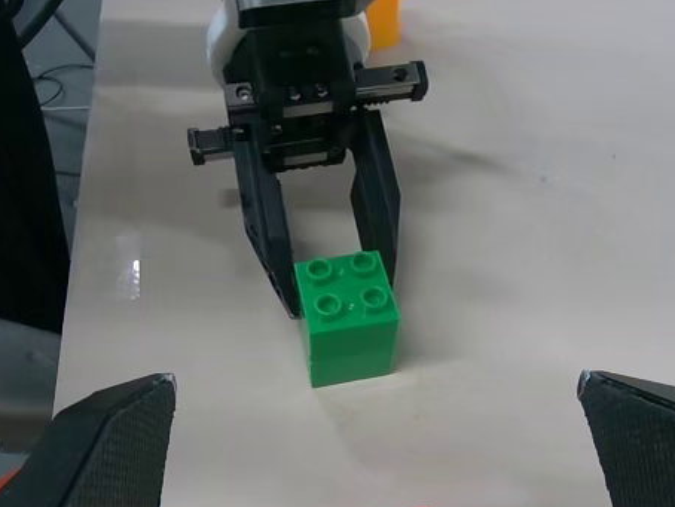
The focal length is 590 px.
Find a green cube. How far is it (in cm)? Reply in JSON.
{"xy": [348, 302], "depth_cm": 18.8}
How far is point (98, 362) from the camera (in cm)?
21.7
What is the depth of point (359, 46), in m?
0.230
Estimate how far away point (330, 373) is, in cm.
20.3
